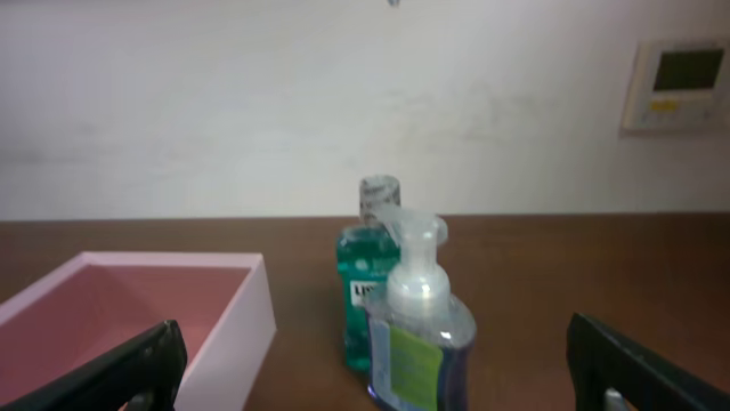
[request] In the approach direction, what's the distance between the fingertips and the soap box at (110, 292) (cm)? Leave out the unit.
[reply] 24.1
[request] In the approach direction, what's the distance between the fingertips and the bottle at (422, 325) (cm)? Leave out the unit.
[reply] 11.1
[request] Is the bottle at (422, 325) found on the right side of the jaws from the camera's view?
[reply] Yes.
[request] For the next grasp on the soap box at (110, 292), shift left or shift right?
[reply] left
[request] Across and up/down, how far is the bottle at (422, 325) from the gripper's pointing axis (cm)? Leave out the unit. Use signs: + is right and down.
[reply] 3.8, 9.7
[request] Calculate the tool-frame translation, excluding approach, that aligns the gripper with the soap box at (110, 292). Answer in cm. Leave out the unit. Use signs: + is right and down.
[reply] -26.9, 17.6
